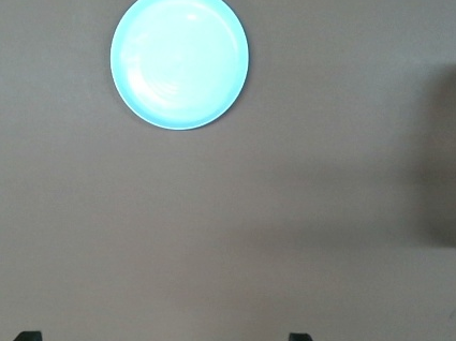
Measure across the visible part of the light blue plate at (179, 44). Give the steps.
Physical size ≈ 18.5 cm
Edges: (111, 57), (248, 57)
Size in the image = 248 − 111 = 137 px
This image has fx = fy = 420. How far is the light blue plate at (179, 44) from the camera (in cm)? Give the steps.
Depth = focal length × physical size ÷ size in the image = 420 × 18.5 ÷ 137 = 56.7 cm
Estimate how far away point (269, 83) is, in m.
0.573
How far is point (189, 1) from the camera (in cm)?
54.9
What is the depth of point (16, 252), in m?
0.640
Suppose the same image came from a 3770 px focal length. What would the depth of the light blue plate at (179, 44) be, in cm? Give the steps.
Depth = focal length × physical size ÷ size in the image = 3770 × 18.5 ÷ 137 = 509.1 cm
